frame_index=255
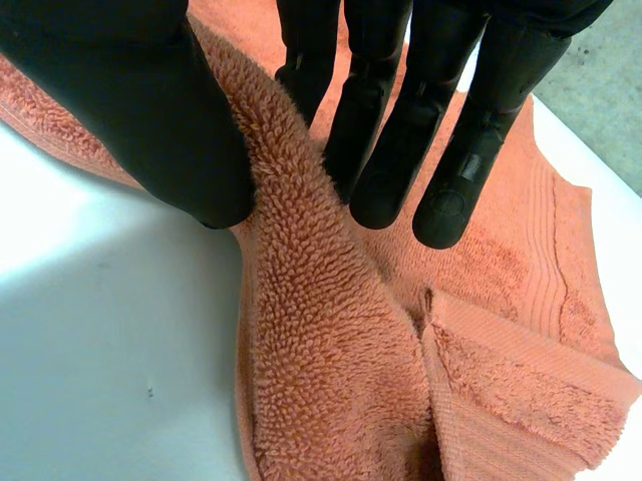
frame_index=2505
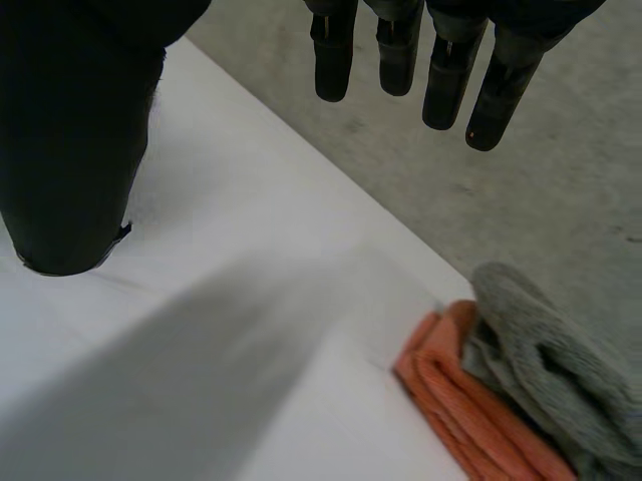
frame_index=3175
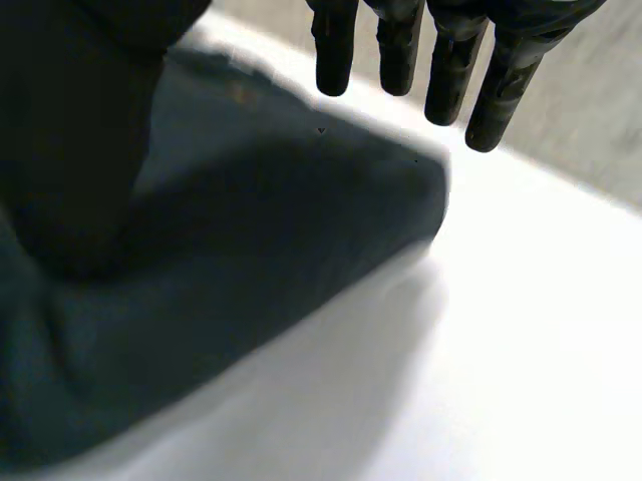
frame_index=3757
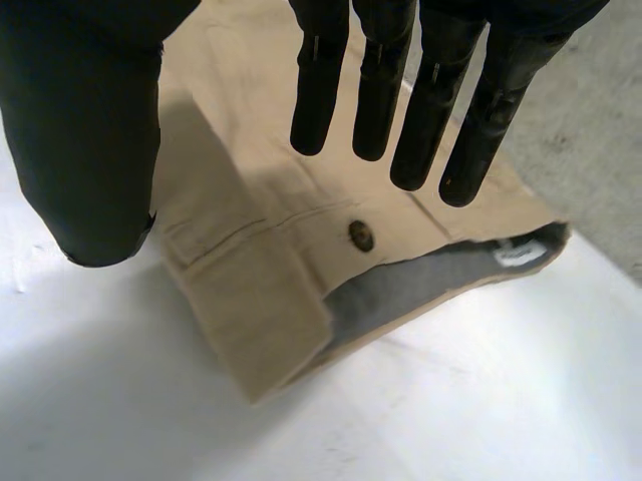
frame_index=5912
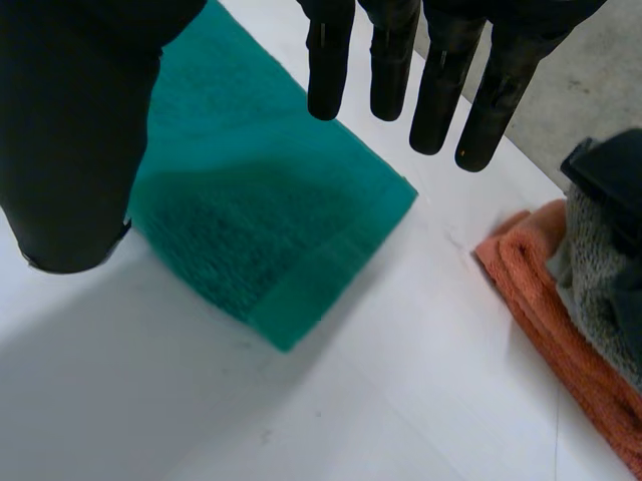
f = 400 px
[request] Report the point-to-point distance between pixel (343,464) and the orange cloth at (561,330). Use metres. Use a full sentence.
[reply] As the crow flies, pixel (343,464) to the orange cloth at (561,330) is 0.180 m.
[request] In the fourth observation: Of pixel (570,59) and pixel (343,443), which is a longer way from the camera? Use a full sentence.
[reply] Out of pixel (570,59) and pixel (343,443), the one further from the camera is pixel (570,59).
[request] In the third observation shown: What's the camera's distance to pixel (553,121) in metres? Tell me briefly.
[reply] Looking through the camera, pixel (553,121) is about 0.515 m away.
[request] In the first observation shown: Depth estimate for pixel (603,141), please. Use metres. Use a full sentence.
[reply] The estimated depth of pixel (603,141) from the camera is 0.549 m.
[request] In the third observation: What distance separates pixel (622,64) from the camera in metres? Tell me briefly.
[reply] The distance between the lens and pixel (622,64) is 0.455 m.
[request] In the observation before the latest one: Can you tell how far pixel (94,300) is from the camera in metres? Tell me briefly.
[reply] The camera sees pixel (94,300) at a depth of 0.131 m.
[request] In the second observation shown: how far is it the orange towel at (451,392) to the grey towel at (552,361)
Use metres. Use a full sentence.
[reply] A straight line from the orange towel at (451,392) to the grey towel at (552,361) would be 0.078 m long.
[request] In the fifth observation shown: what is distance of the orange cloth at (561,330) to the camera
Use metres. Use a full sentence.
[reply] Measured from the camera, the orange cloth at (561,330) is 0.251 m away.
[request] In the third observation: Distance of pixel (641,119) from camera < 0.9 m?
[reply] yes
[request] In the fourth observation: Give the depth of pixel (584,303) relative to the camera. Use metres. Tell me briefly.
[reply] Pixel (584,303) lies at roughly 0.368 m from the camera.
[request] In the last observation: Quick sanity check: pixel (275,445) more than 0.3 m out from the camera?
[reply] no
